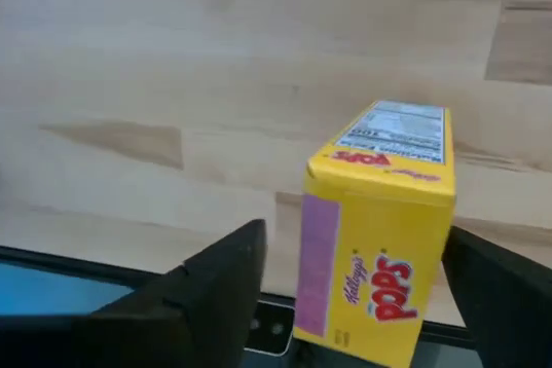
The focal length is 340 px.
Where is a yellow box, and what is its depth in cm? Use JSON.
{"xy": [377, 204], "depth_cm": 9.3}
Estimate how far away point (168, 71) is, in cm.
21.5
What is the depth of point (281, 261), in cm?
26.2
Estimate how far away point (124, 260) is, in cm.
29.3
